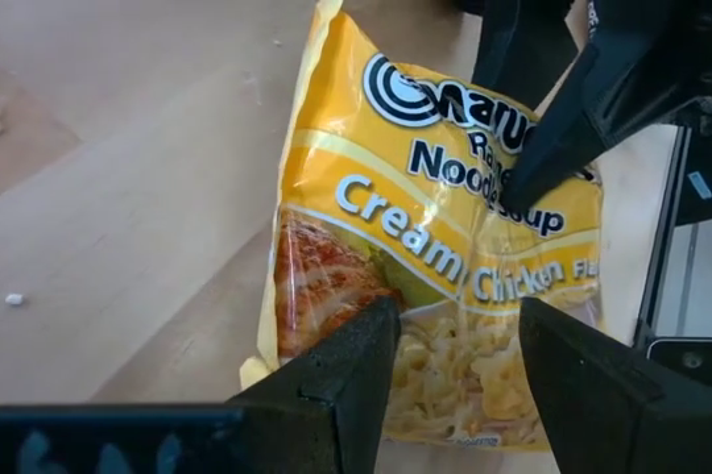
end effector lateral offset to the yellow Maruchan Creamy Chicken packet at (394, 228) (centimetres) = left 1.5
